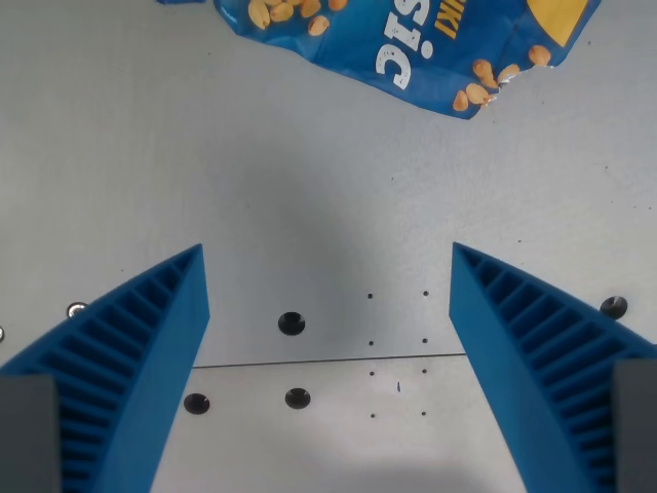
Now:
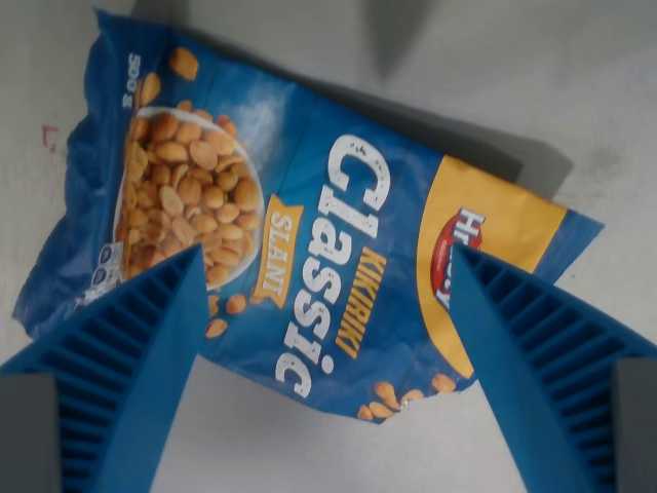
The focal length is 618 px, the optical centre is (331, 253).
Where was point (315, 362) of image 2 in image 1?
[415, 49]
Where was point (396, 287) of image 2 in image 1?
out of view
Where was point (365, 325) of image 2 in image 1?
[464, 4]
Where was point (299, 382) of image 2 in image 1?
[398, 73]
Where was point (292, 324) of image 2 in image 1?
[392, 13]
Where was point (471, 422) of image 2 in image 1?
[553, 134]
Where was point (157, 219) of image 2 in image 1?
out of view
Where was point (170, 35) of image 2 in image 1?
out of view
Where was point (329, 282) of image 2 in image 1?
out of view
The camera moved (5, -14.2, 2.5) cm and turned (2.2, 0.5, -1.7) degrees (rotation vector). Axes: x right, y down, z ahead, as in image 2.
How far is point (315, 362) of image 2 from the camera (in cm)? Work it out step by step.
Same point in image 1: (415, 49)
Lens distortion: small
Corrected for the turn = (415, 49) rotated by (-2.2, -0.5, 1.7) degrees = (414, 78)
Disparity in y = 78 - 362 = -284 px
Pixels from centre = 78 - 253 = -175 px
Depth = (focal length * move down - pixels from centre * move ahead) / disparity = (618 * (-14.2) - (-175) * 2.5) / (-284) = (-8775.6 - (-437.5)) / (-284) = -8338.1 / (-284) = 29.4 cm
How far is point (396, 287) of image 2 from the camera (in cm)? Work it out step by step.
Same point in image 1: out of view, so can't triangulate
Estimated depth ~ 27.9 cm
